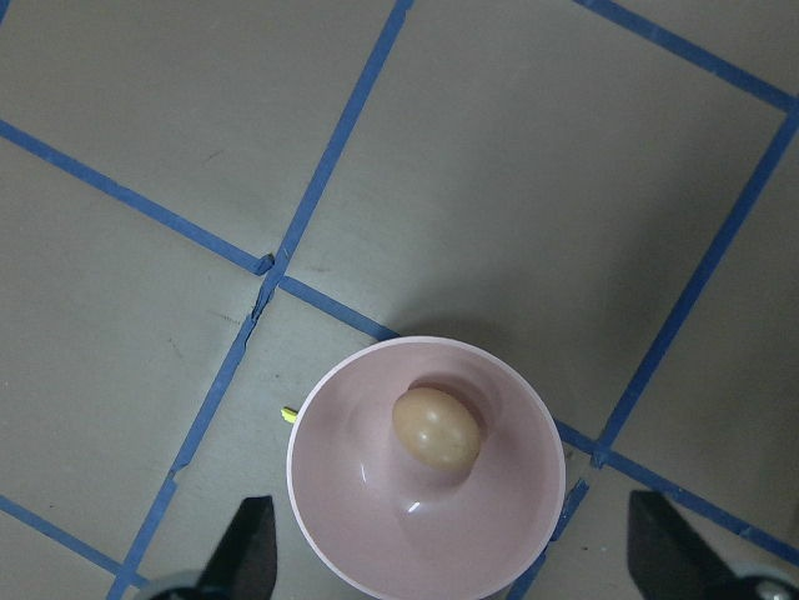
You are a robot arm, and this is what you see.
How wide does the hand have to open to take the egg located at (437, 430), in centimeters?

About 5.6 cm.

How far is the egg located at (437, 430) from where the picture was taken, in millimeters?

It's 338 mm away.

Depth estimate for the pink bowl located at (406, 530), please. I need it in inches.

It's 14.2 in away.

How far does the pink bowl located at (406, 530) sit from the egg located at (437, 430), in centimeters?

Best guess: 7.4 cm.

